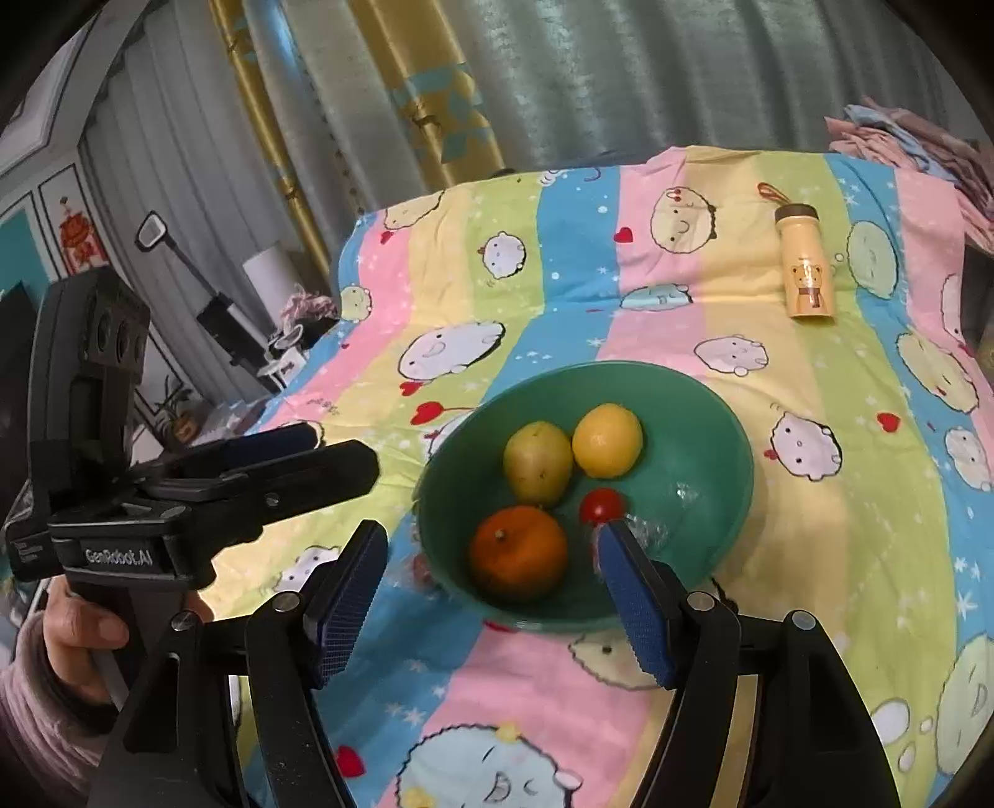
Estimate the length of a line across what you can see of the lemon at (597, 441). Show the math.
Real size ~ 5.5 cm
Edges: (571, 441), (643, 441)
Size in pixels = 643 - 571 = 72 px
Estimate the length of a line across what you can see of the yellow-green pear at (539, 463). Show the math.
Real size ~ 5.5 cm
Edges: (502, 457), (574, 469)
Size in pixels = sqrt((574 - 502)**2 + (469 - 457)**2) = 73 px
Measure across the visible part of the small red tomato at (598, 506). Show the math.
Real size ~ 3.3 cm
Edges: (579, 513), (624, 498)
Size in pixels = sqrt((624 - 579)**2 + (513 - 498)**2) = 47 px
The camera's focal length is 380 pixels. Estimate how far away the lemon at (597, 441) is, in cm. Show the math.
Depth = focal length * real size / size in pixels = 380 * 5.5 / 72 = 29.0 cm
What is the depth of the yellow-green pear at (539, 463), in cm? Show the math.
Depth = focal length * real size / size in pixels = 380 * 5.5 / 73 = 28.6 cm
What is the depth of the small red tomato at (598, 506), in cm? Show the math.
Depth = focal length * real size / size in pixels = 380 * 3.3 / 47 = 26.7 cm
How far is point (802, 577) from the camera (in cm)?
17.1
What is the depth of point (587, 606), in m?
0.220
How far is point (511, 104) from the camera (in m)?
0.681
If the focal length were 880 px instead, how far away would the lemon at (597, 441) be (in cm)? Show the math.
Depth = focal length * real size / size in pixels = 880 * 5.5 / 72 = 67.2 cm
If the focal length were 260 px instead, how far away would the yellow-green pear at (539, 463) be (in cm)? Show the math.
Depth = focal length * real size / size in pixels = 260 * 5.5 / 73 = 19.6 cm
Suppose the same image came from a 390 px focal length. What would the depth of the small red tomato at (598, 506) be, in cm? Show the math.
Depth = focal length * real size / size in pixels = 390 * 3.3 / 47 = 27.4 cm
